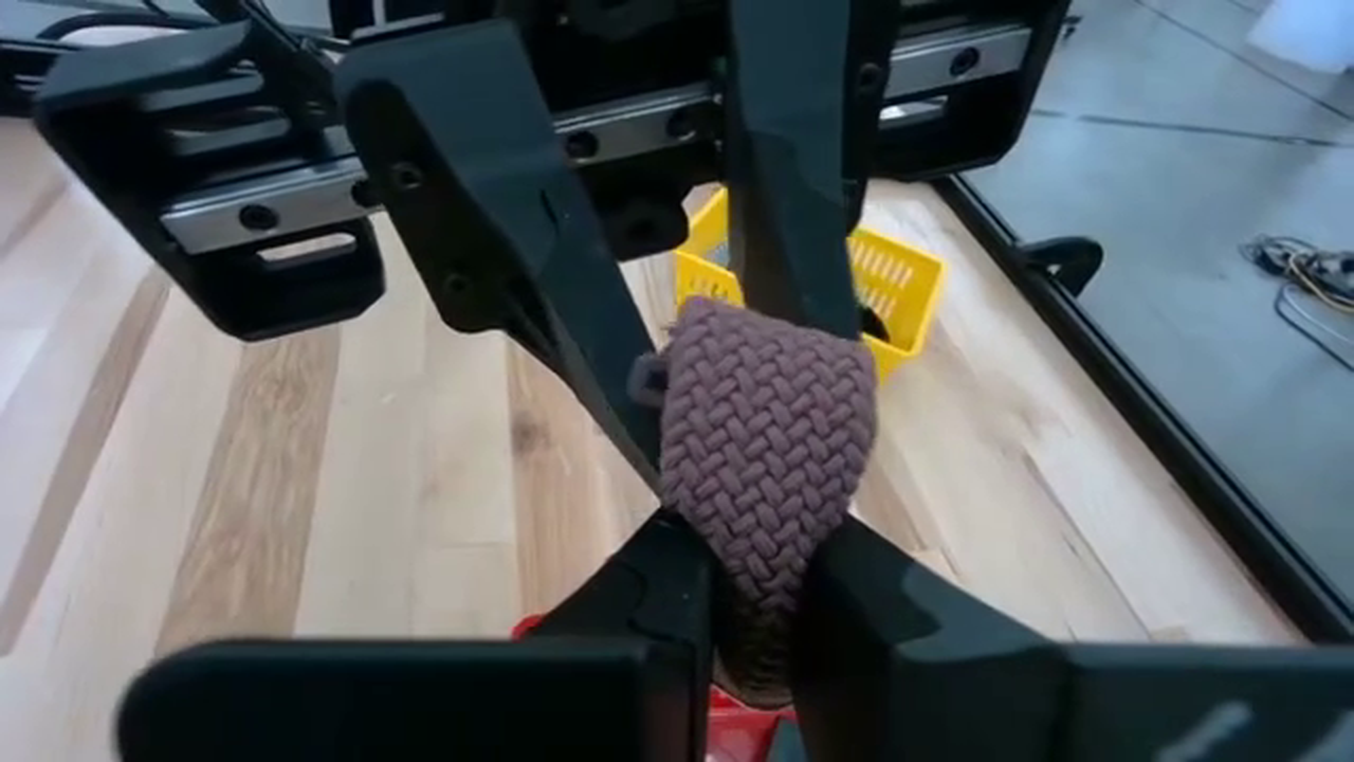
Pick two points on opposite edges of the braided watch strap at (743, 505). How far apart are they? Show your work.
True size ≈ 2.1 cm
Edge pixels: (660, 481), (830, 531)
Size in the image = √((830 - 660)² + (531 - 481)²) = 177 px
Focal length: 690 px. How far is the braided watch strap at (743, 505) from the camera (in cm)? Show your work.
Depth = focal length · true size / size in the image = 690 · 2.1 / 177 = 8.2 cm
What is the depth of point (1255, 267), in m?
2.773
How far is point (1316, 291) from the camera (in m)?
2.730
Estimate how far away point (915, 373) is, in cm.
45.1
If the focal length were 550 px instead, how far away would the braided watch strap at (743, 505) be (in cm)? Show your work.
Depth = focal length · true size / size in the image = 550 · 2.1 / 177 = 6.5 cm
